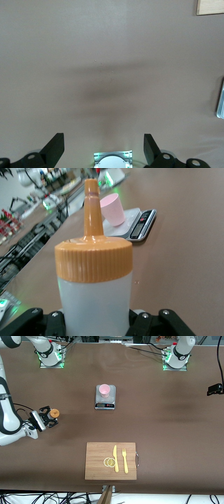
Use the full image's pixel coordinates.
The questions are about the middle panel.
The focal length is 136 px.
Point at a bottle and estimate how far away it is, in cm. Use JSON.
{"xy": [94, 284], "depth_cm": 7.2}
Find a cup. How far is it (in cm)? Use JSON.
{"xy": [112, 209], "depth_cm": 40.7}
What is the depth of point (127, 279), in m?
0.088
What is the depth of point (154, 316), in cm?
10.9
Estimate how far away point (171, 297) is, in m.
0.252
